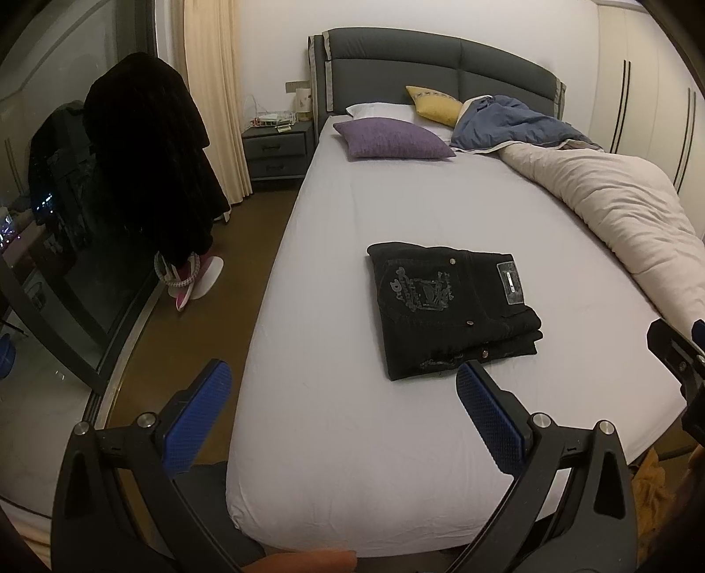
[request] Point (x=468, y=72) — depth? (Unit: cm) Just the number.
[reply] 127.1
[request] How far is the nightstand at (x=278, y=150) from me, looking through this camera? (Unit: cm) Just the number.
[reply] 157.4
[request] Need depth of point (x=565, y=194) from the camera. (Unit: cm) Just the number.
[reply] 66.5
